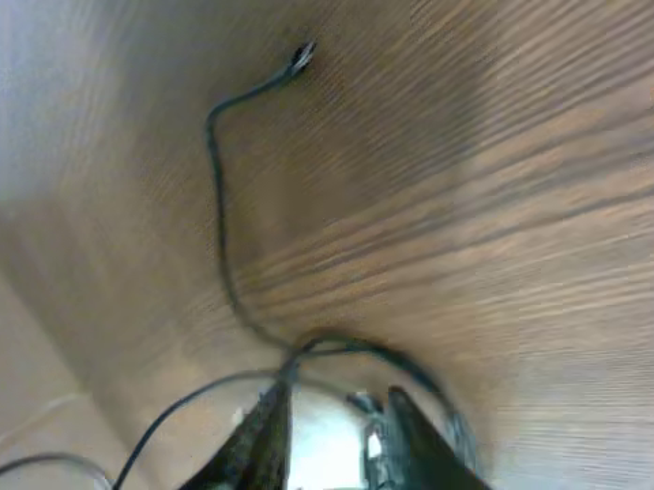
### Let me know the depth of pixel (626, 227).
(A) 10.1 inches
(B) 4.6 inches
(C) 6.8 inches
B

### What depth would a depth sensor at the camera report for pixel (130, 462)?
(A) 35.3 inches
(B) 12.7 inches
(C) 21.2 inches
A

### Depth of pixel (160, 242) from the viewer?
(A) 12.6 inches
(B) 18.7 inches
A

